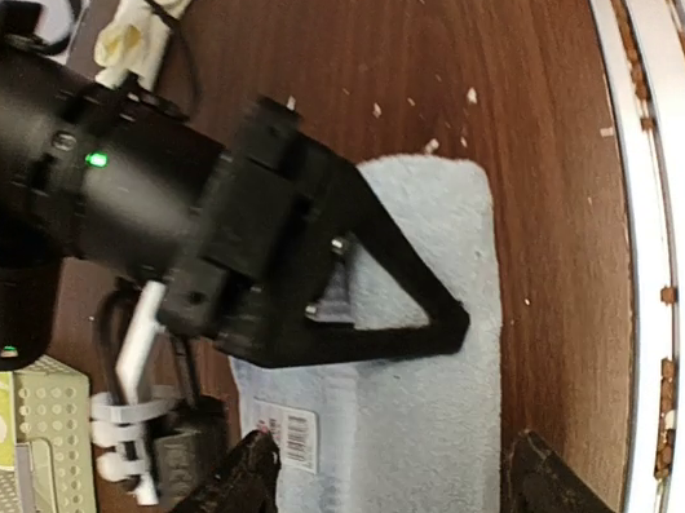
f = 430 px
Are the gripper fingertips closer than 2 inches to the white tag at pixel [294, 428]?
A. No
B. Yes
-> A
